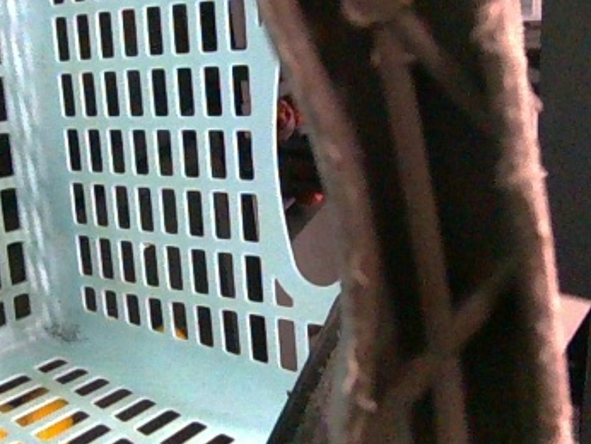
Find the depth of point (229, 405). Give it in meters. No need to be exact. Just the number.
Answer:
0.31
Camera-to-point (69, 364) range? Give it in meters. No need to be exact. Just the number.
Answer:
0.35
So how far is point (127, 87) from point (69, 364)? Give it in meters. No need to be exact. Just the number.
Answer:
0.14
What distance is there between point (200, 429) and point (14, 231)? Give it in meters. No need to be exact. Just the number.
Answer:
0.14
